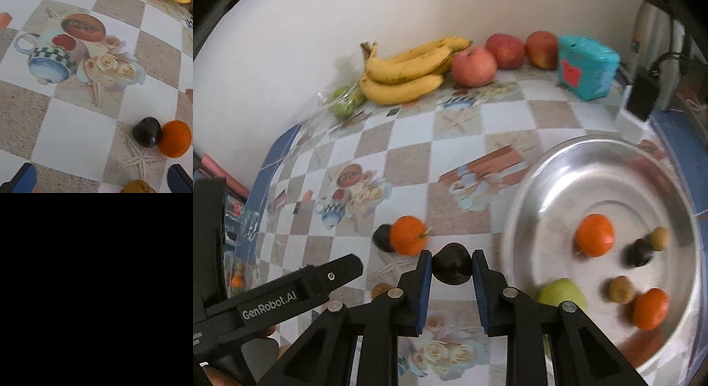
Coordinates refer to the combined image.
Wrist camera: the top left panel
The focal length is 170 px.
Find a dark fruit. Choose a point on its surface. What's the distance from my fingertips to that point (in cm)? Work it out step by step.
Where the fingertips would meet: pixel (100, 160), depth ≈ 13.1 cm
Dark fruit: pixel (147, 131), depth ≈ 14.7 cm
Forward = object depth - fingertip depth = 14.7 - 13.1 = 1.6 cm
Right of the fingertips ≈ 4.1 cm
Down from the fingertips ≈ -2.1 cm
Straight-line distance = √(forward² + right² + down²) = √(1.6² + 4.1² + (-2.1)²) = 4.9 cm
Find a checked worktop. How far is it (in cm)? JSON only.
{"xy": [9, 93], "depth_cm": 14.2}
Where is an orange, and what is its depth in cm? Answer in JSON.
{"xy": [176, 139], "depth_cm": 14.2}
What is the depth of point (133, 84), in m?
0.175
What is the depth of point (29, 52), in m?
0.154
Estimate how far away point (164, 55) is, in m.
0.195
